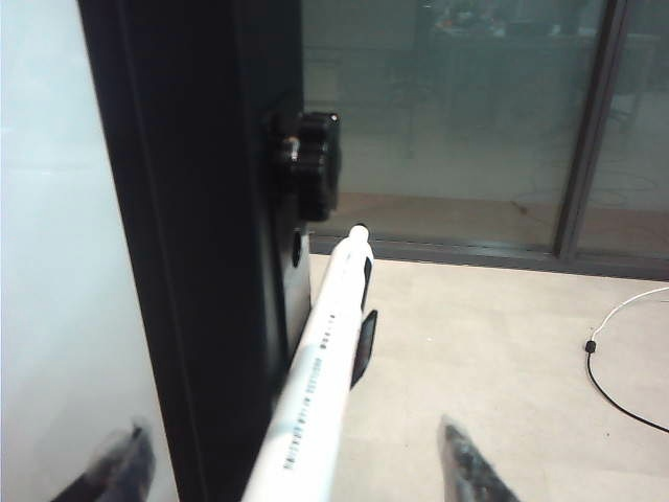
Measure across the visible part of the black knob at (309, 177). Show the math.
Actual span ≈ 2.1 cm
Edge pixels: (309, 113), (309, 220)
Span in the image = 220 − 113 = 107 px
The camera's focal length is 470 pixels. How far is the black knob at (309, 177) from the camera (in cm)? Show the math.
Distance = focal length × actual span ÷ span in the image = 470 × 2.1 ÷ 107 = 9.2 cm
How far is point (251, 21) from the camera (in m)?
0.076
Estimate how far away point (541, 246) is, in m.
1.787
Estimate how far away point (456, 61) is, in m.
1.520
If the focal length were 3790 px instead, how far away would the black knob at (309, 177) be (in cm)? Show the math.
Distance = focal length × actual span ÷ span in the image = 3790 × 2.1 ÷ 107 = 74.4 cm
